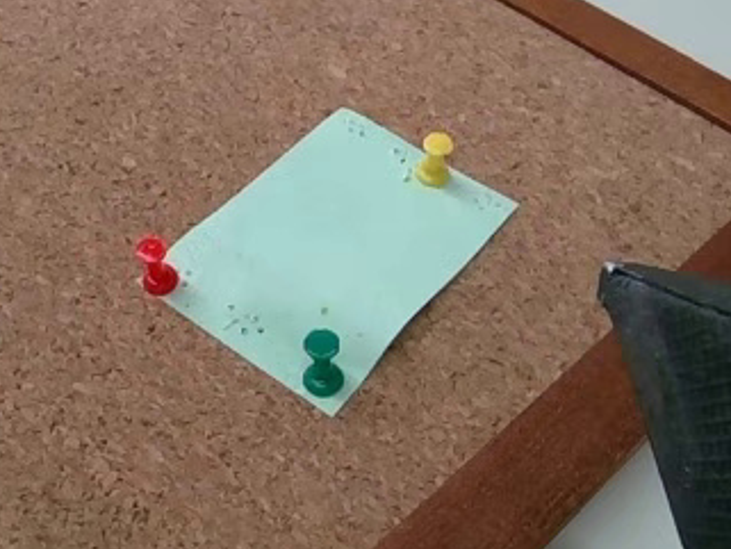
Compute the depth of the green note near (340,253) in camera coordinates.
19.6 cm
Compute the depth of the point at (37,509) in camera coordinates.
14.9 cm
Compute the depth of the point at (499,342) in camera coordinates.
18.9 cm
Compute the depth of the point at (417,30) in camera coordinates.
25.4 cm
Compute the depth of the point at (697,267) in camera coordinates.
20.9 cm
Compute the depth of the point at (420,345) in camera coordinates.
18.5 cm
